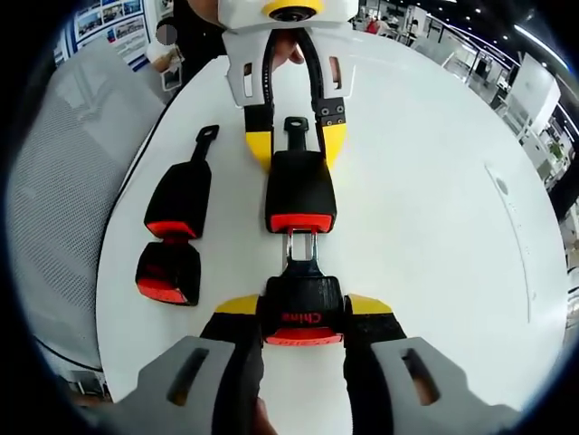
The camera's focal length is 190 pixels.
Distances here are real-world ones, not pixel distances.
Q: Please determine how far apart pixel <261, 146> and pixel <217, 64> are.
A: 506 mm
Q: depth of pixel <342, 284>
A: 138 mm
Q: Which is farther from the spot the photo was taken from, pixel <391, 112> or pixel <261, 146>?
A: Pixel <391, 112>
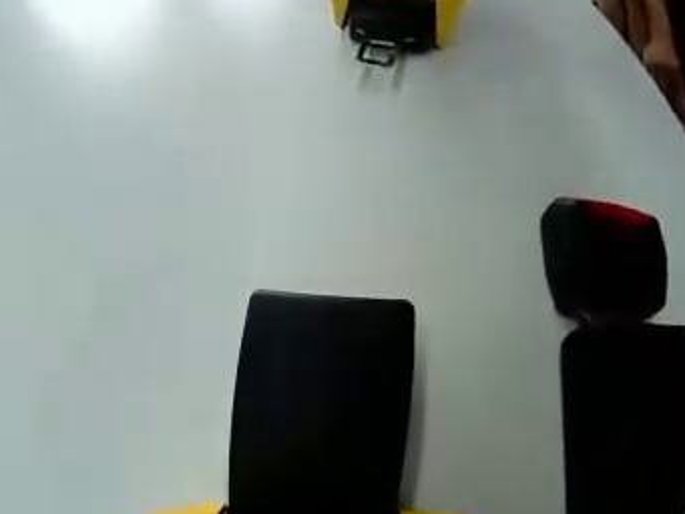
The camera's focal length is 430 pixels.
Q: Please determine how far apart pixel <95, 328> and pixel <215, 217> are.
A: 71 mm
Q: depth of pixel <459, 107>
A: 219 mm
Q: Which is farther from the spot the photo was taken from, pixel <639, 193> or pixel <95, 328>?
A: Pixel <639, 193>
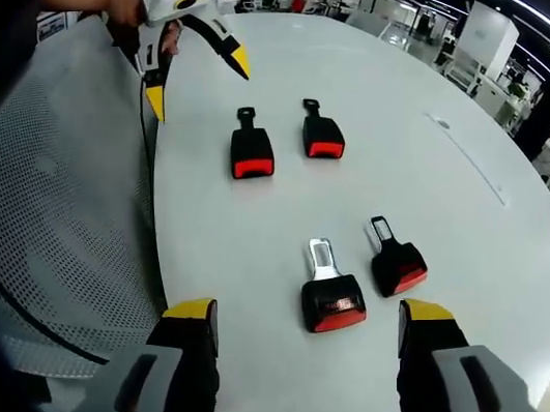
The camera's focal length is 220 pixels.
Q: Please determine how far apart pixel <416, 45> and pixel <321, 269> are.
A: 4476 mm
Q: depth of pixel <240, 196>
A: 273 mm
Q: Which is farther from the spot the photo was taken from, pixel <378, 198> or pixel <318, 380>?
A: Pixel <378, 198>
